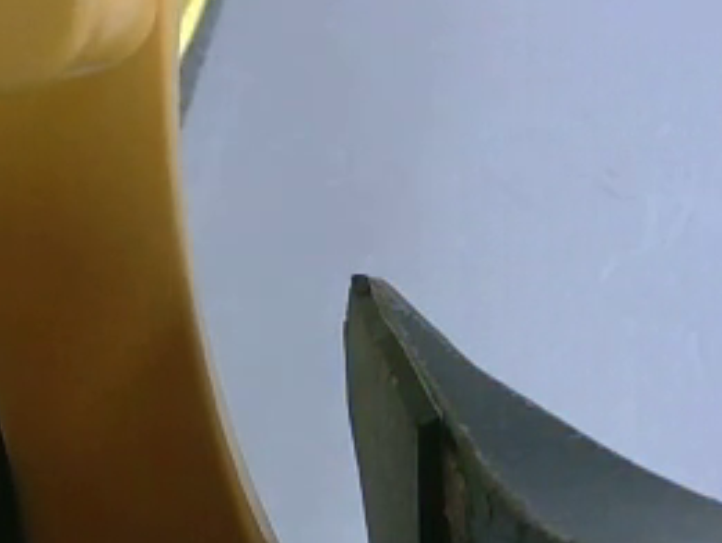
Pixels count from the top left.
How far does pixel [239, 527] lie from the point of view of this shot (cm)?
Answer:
8.8 cm.
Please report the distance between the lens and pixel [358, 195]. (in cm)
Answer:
73.2 cm.
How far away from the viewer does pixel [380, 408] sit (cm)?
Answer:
11.5 cm.
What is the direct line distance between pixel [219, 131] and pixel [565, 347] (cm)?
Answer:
27.8 cm.
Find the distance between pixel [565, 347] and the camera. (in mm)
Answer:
682 mm.
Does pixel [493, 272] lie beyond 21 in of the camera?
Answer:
Yes.
